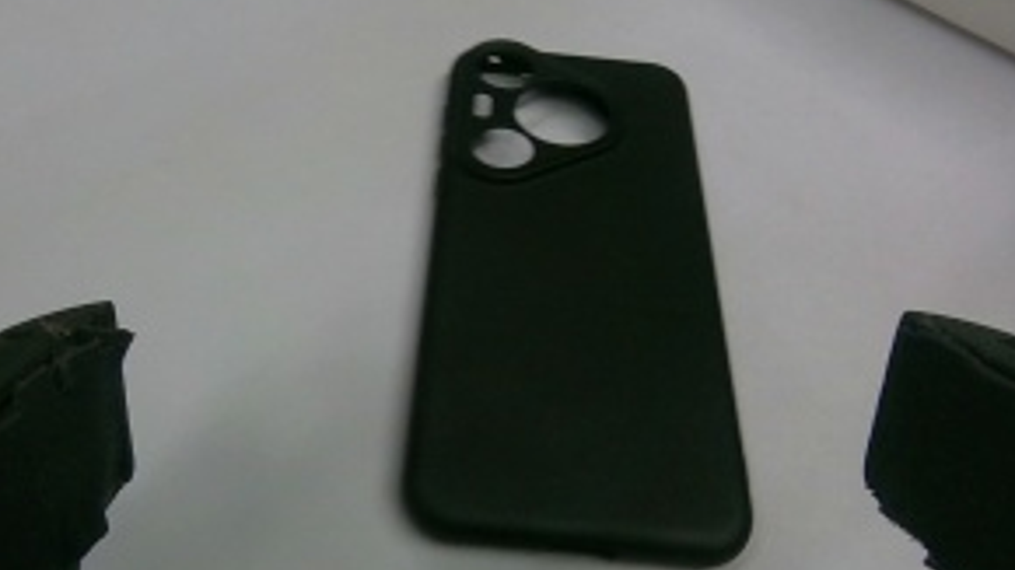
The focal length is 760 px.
What's the minimum gripper opening that fits around the case seen at (579, 298) in mm? Just the number.

75

